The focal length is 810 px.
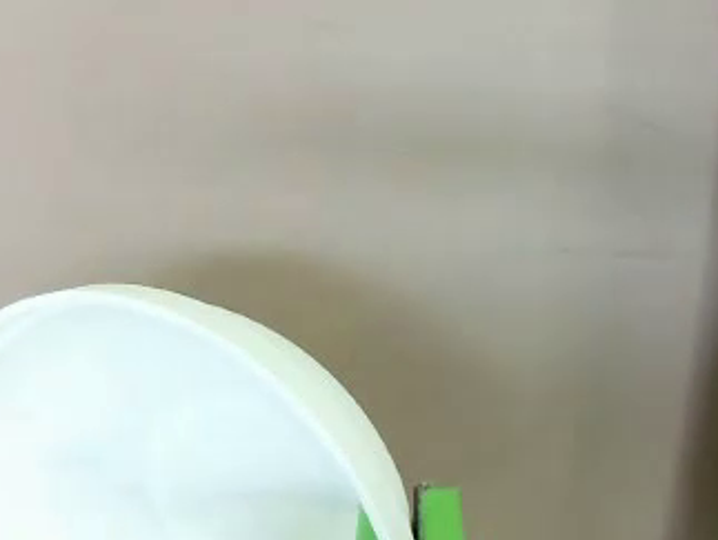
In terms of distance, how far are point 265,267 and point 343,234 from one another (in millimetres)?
22

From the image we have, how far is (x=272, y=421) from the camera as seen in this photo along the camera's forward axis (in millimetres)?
166

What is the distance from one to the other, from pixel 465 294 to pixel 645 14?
0.281 feet

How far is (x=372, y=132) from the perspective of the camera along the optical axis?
0.660 feet

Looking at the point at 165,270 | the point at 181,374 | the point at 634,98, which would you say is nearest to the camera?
the point at 181,374

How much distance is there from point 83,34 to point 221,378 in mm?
107

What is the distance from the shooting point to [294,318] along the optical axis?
0.21m

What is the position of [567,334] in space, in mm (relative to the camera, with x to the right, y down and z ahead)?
(54, 16, 203)

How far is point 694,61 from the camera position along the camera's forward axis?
0.618 feet

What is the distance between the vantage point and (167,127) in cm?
20.7

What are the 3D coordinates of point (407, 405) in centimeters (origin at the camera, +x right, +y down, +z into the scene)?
(1.3, 3.6, 21.0)

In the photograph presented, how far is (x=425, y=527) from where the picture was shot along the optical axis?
0.14 meters

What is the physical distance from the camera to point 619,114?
0.19 metres

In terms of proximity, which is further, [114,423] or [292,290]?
[292,290]

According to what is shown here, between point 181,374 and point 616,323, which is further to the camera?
point 616,323

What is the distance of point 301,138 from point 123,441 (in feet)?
0.28

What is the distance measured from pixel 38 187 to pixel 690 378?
185mm

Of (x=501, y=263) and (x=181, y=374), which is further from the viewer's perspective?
(x=501, y=263)

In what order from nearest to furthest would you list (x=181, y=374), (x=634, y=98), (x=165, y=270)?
(x=181, y=374) → (x=634, y=98) → (x=165, y=270)

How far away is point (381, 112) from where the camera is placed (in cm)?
20.0

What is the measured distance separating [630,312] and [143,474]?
127 millimetres

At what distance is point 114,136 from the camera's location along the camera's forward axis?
0.21 meters

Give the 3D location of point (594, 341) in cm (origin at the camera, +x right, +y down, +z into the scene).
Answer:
(6.1, 1.8, 20.2)
